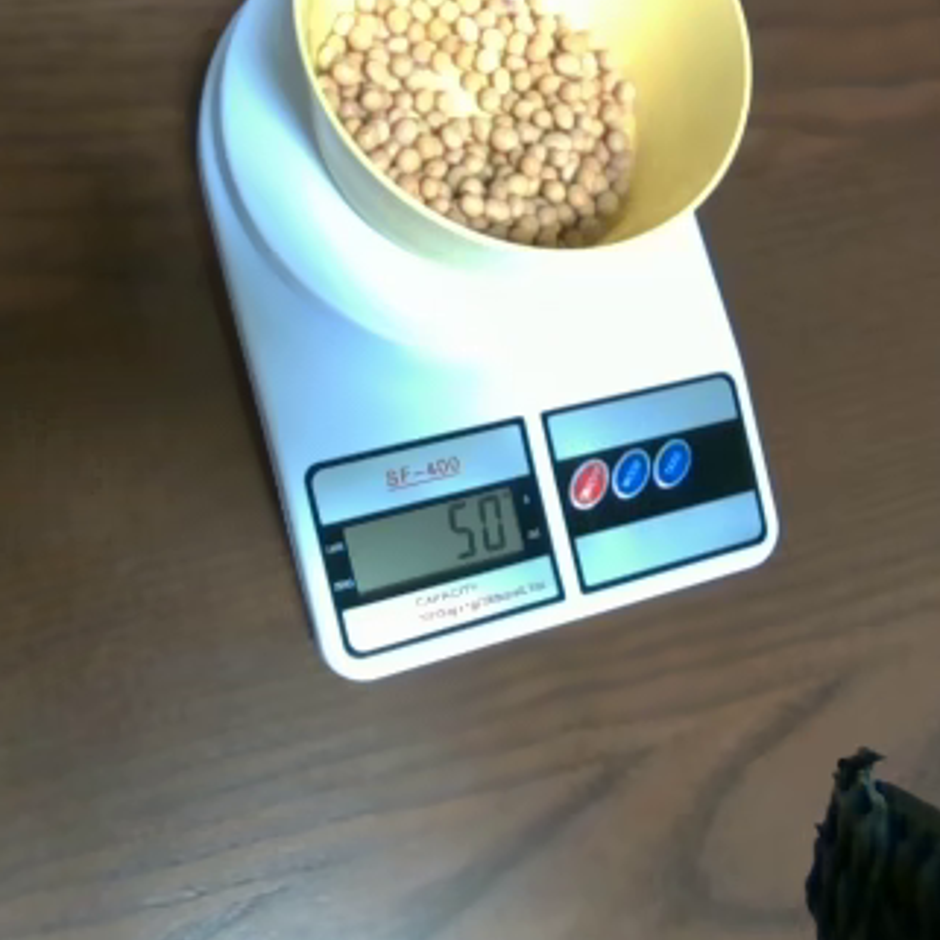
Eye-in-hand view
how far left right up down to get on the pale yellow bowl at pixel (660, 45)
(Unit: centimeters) right 7.9 cm and up 7.0 cm
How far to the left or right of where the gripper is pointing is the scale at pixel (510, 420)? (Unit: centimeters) right 3.8 cm
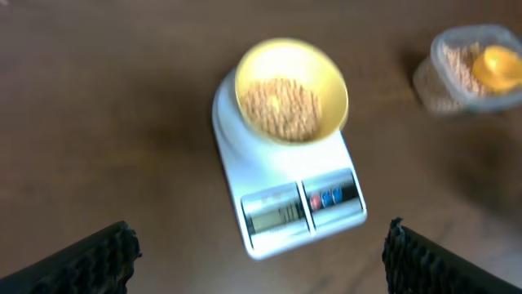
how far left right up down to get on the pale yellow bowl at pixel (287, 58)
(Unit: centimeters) right 2.7 cm and up 3.1 cm
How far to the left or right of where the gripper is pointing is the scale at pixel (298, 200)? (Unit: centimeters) right 3.9 cm
